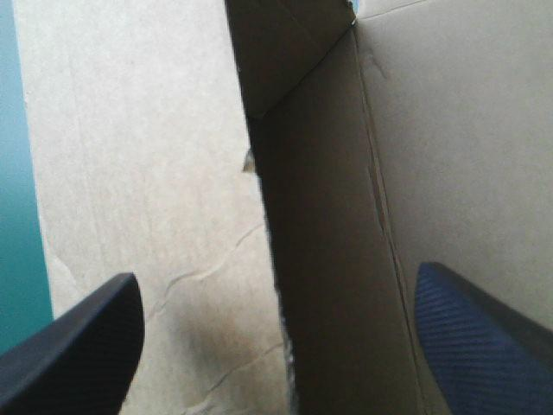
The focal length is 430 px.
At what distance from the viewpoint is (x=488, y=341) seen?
0.273ft

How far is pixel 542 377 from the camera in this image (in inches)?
2.63

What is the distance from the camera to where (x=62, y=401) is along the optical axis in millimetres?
79

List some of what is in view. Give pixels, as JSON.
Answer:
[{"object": "raised wall", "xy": [320, 260]}, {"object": "board", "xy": [148, 173]}]

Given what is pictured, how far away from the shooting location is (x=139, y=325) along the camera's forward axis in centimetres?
11.7

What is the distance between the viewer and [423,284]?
112mm

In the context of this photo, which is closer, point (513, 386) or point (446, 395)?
point (513, 386)

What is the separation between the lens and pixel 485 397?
85mm

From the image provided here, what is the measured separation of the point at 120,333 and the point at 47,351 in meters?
0.03

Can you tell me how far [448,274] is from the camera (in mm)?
106

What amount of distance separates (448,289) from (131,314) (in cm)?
7.8

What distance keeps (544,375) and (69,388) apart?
82mm

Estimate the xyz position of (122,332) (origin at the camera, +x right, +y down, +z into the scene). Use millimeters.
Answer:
(-37, 36, 105)

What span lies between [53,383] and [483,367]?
0.08 metres

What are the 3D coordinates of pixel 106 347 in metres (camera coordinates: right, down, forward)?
(-0.037, 0.036, 0.097)

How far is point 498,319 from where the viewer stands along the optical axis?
0.09m
